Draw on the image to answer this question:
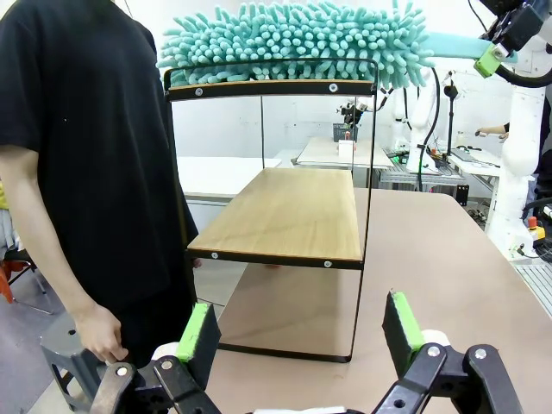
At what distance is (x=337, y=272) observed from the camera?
0.582 meters

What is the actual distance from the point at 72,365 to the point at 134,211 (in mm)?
799

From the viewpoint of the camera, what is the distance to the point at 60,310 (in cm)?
160.6

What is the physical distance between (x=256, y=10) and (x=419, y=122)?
187.8 cm

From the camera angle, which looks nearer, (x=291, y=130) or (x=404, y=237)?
(x=404, y=237)

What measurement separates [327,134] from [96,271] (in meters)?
3.288

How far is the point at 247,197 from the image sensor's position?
51.1 centimetres

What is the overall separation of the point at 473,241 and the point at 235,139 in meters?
3.081

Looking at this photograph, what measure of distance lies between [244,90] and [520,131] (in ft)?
2.902

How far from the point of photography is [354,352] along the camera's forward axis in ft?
1.294

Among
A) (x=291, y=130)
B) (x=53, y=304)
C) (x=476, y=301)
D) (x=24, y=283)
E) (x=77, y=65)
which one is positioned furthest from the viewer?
(x=291, y=130)

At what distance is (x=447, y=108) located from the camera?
2.537 meters

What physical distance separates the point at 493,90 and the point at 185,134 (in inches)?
133.72

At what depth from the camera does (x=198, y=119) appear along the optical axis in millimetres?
2562

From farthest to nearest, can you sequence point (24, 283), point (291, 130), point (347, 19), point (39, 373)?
point (291, 130), point (24, 283), point (39, 373), point (347, 19)

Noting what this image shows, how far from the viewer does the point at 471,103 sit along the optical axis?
9.640 ft

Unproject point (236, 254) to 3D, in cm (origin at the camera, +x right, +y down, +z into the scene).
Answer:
(-4.4, 4.8, 34.3)

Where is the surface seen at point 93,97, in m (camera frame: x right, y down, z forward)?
(-0.283, -0.176, 0.404)

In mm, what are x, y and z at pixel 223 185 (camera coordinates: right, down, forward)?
(-198, -98, 1163)

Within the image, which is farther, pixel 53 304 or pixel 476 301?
pixel 53 304

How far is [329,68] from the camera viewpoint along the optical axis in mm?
273

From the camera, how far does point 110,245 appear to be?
461 mm

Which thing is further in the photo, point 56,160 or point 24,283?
point 24,283
